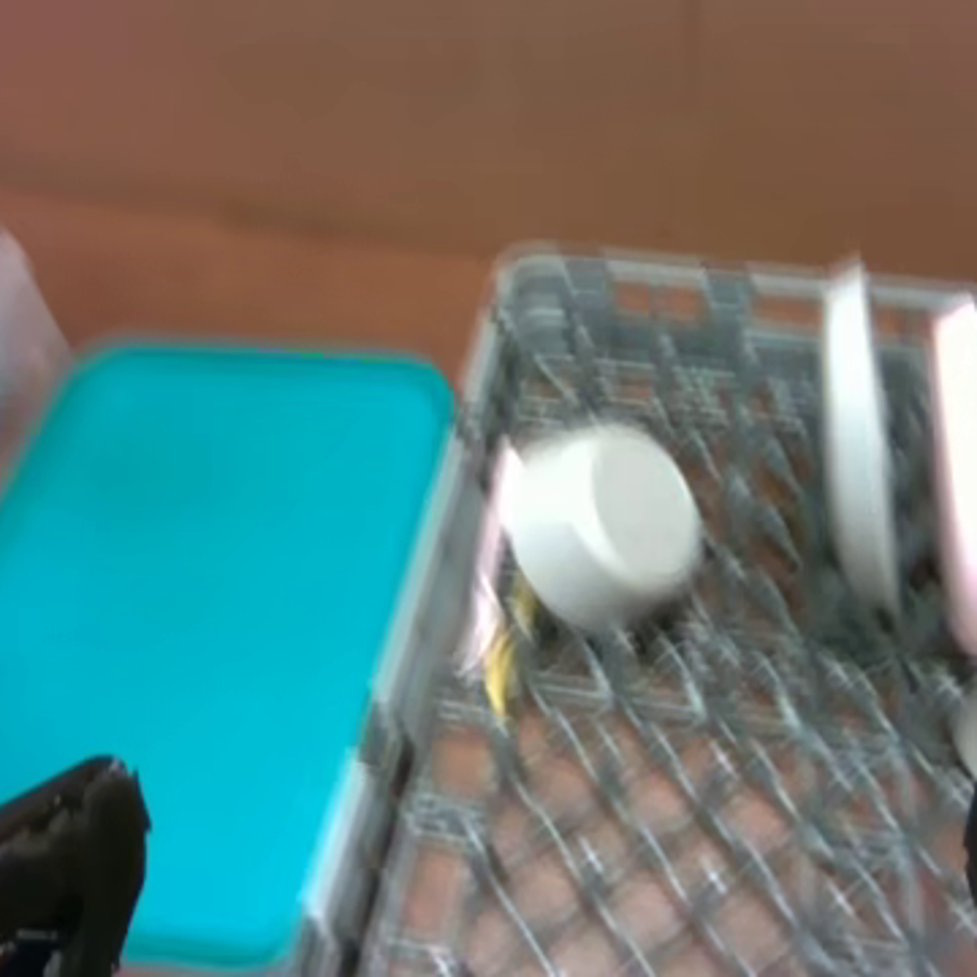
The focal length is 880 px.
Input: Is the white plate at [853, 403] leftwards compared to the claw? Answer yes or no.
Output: no
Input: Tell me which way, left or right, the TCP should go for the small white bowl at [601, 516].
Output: right
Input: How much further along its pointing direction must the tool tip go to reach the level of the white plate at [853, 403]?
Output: 11.9 in
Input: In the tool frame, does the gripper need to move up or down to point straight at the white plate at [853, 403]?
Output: down
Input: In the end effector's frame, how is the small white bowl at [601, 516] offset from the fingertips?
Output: right 0.9 in, down 5.1 in, forward 13.1 in
